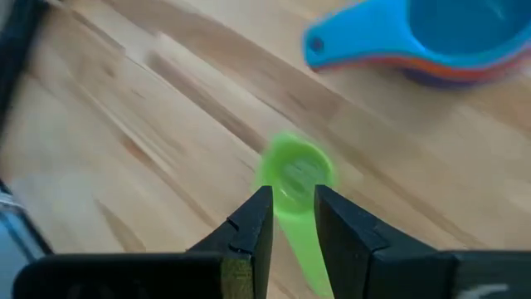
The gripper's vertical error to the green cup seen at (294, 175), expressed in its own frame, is 2 in down.
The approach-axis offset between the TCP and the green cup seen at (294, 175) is 5 in.
